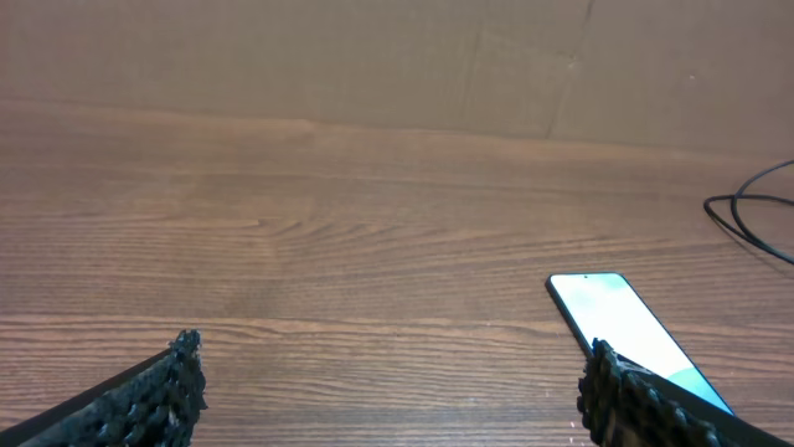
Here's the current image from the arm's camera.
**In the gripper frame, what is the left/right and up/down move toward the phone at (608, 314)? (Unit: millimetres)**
right 174; down 140

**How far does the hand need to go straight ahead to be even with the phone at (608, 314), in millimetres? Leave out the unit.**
193

